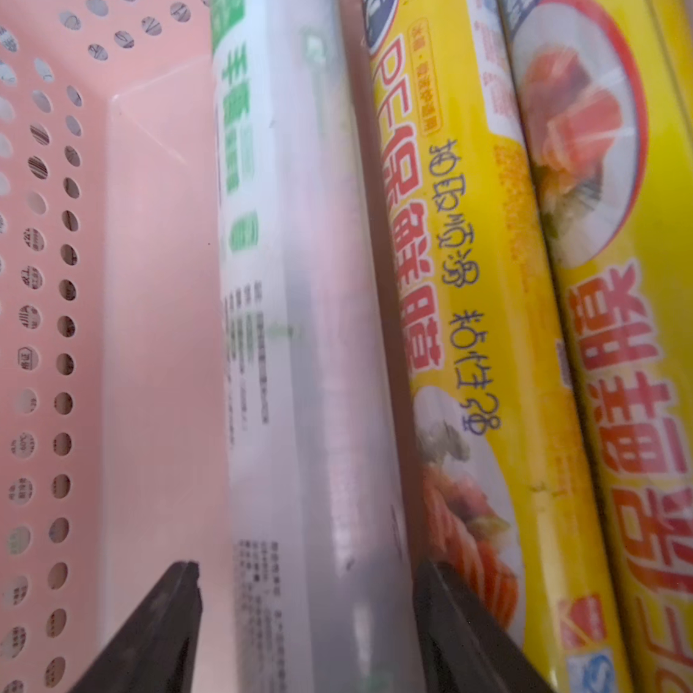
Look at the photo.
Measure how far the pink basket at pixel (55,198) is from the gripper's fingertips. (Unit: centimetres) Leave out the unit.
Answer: 17.5
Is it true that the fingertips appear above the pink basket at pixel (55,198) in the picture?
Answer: no
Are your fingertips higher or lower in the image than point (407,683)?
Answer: higher
